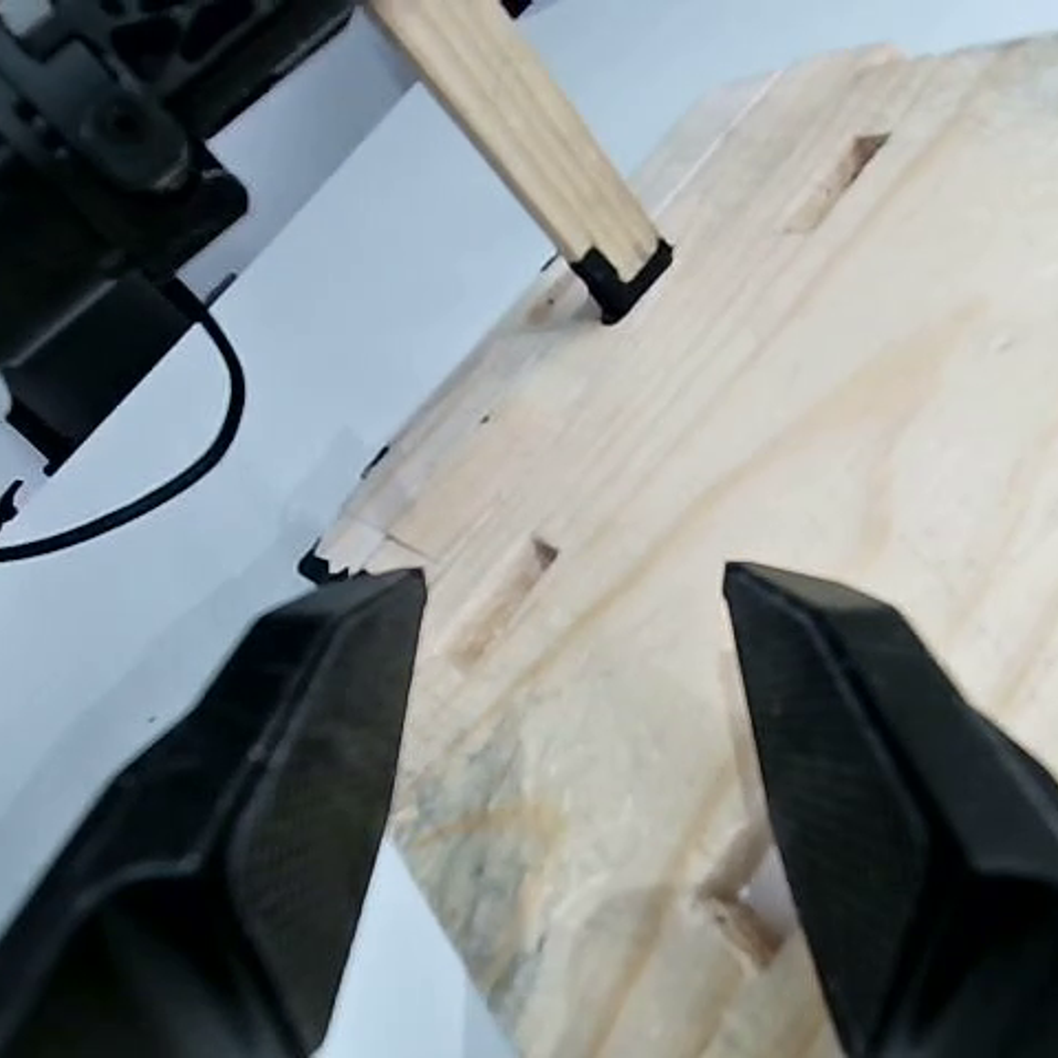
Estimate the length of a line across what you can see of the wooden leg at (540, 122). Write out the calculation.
Real span ≈ 2.7 cm
Edge pixels: (490, 162), (569, 101)
Span in the image = √((569 - 490)² + (162 - 101)²) = 100 px
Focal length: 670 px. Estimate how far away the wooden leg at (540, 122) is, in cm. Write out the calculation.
Depth = focal length · real span / span in the image = 670 · 2.7 / 100 = 18.1 cm
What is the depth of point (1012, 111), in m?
0.150
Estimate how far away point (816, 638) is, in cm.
7.0
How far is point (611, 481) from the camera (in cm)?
15.8
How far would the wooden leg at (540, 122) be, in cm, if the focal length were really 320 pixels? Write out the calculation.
Depth = focal length · real span / span in the image = 320 · 2.7 / 100 = 8.6 cm
